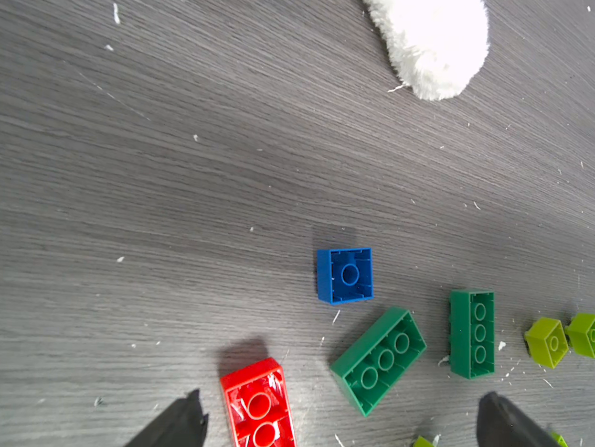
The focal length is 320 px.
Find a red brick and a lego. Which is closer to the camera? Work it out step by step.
Red brick: pixel (262, 431), depth ~ 17.9 cm
Lego: pixel (379, 360), depth ~ 22.0 cm
Compare the depths: 17.9 < 22.0
Answer: red brick
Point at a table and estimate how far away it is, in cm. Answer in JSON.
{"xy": [67, 159], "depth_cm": 15.4}
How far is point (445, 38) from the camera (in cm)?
20.7
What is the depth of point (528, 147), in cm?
33.6
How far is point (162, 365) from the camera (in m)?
0.170
